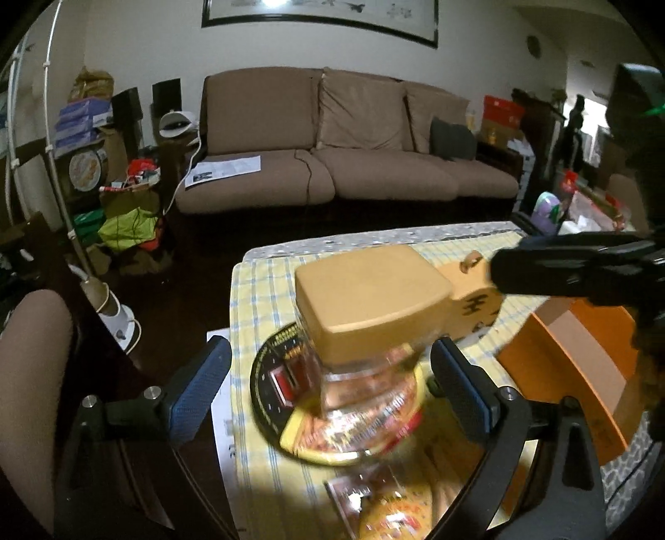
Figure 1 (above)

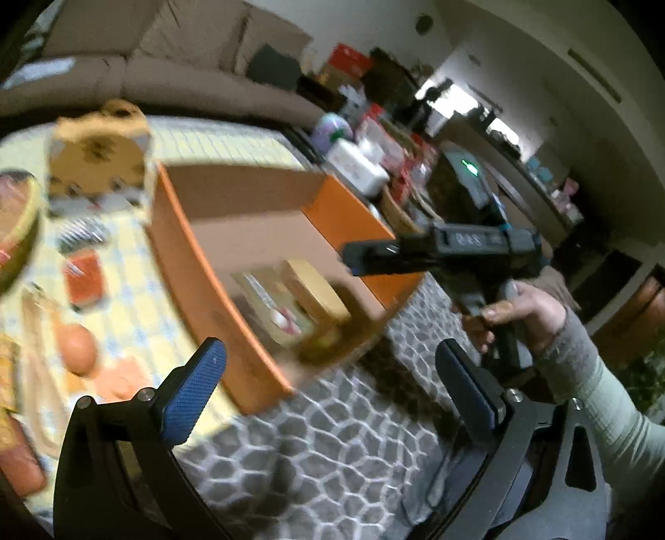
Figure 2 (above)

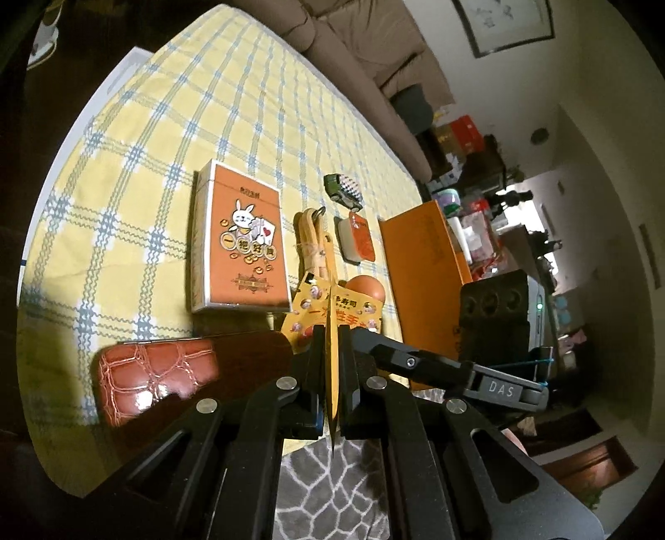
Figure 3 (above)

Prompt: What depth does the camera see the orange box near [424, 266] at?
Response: 307 millimeters.

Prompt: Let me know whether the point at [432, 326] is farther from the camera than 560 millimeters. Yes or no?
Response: No.

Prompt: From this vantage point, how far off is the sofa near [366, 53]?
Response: 1051 millimeters.

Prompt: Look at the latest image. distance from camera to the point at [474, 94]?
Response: 1666 millimeters.

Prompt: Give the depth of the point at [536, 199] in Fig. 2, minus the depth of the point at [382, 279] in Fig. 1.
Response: 1384 millimeters.

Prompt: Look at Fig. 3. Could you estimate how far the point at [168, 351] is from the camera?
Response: 81 millimeters.

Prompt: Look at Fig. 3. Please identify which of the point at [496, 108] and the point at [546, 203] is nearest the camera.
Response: The point at [496, 108].

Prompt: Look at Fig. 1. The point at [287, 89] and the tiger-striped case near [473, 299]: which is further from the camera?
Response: The point at [287, 89].

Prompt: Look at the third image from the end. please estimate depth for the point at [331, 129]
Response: 1226 millimeters.

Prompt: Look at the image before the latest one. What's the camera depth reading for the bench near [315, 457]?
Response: 195 millimeters.

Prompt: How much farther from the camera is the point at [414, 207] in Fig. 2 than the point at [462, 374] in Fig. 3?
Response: 506 millimeters.

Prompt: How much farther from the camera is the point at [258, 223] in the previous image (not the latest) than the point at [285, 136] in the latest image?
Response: 139 millimeters.

